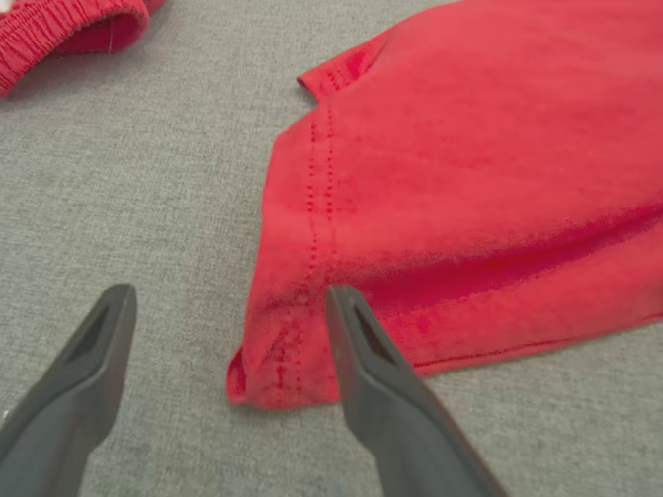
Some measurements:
Of the surface at x=657, y=212 and the surface at x=448, y=342, the camera is closer to the surface at x=448, y=342.
Looking at the surface at x=347, y=320 and the surface at x=201, y=438, what sits nearer the lens is the surface at x=347, y=320.
The straight-line distance between the surface at x=526, y=102 and the surface at x=612, y=235 is 4.8 cm.
From the lens, the surface at x=612, y=235 is about 15.9 cm away.
The surface at x=648, y=361 has a depth from the camera of 15.2 cm.
